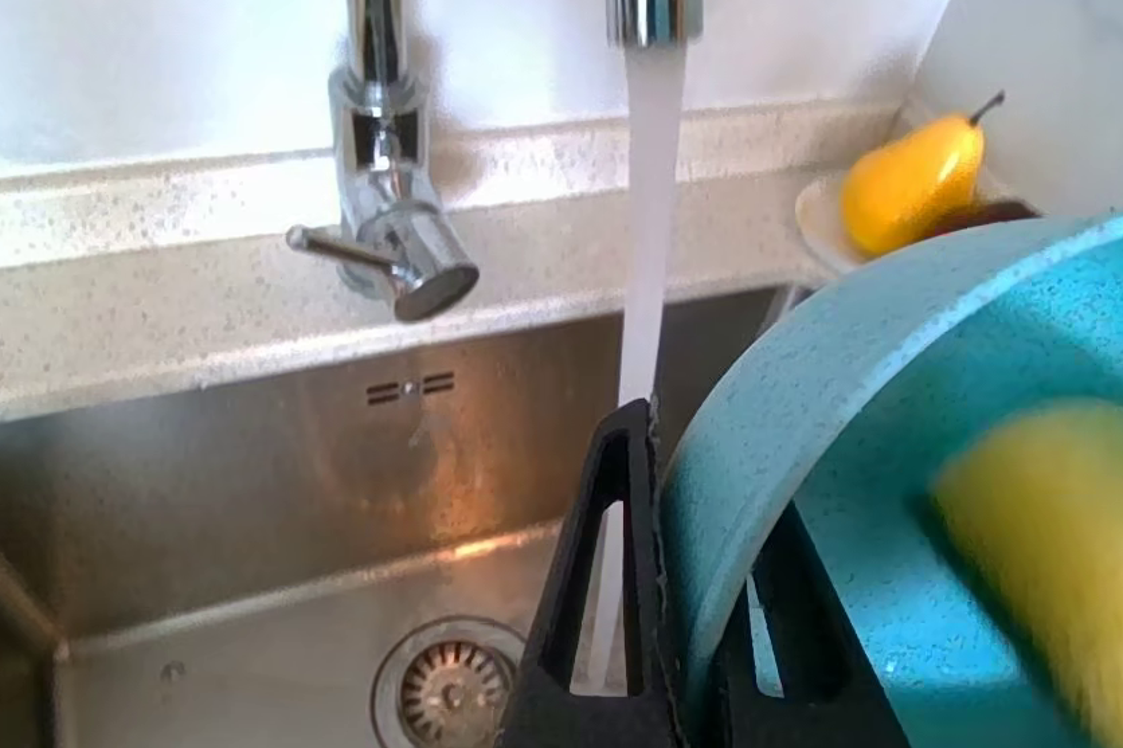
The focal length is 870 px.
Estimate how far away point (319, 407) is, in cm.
46.8
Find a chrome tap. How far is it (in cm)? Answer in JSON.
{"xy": [398, 249], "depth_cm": 39.4}
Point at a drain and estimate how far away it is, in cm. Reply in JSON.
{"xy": [446, 674], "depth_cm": 56.4}
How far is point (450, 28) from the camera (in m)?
0.454
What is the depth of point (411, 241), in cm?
39.5
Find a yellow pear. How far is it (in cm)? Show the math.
Location: (911, 177)
Endpoints: (910, 132), (949, 211)
Span in pixels = √((949 - 910)² + (211 - 132)²) = 88 px
Actual span ≈ 5.1 cm
Depth = focal length · actual span / span in pixels = 870 · 5.1 / 88 = 50.4 cm
